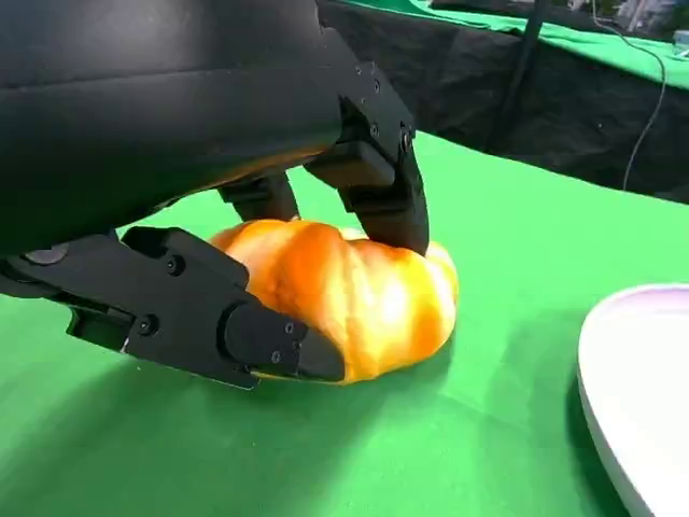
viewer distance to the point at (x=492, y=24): 78.9 centimetres.
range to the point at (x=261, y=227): 14.0 centimetres.
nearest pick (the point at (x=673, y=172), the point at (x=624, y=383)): The point at (x=624, y=383).
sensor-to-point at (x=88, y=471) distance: 12.2 centimetres.
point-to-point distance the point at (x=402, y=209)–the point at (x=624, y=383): 11.9 centimetres.
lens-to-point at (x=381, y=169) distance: 12.3 centimetres.
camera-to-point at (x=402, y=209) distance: 13.9 centimetres.
